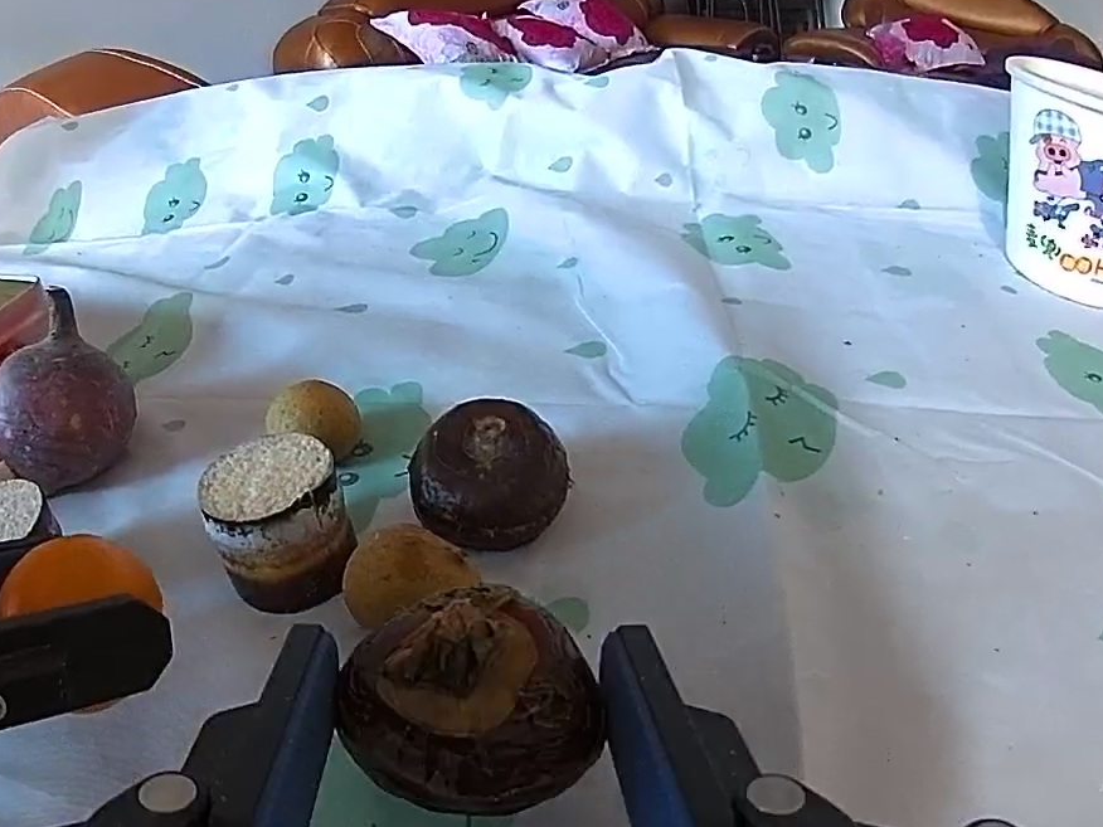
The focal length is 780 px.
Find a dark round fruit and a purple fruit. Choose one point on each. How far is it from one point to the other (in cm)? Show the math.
Dark round fruit: at (471, 701), depth ≈ 10.6 cm
Purple fruit: at (59, 400), depth ≈ 20.9 cm
Gap in the image plane ≈ 13.2 cm
Depth gap = 20.9 - 10.6 = 10.3 cm
Straight-line distance = √(gap in the image plane² + depth gap²) = √(13.2² + 10.3²) = 16.7 cm
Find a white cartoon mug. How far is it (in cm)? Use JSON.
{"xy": [1101, 156], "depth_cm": 21.8}
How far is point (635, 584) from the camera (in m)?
0.173
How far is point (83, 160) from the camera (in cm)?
46.4
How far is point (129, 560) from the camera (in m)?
0.144
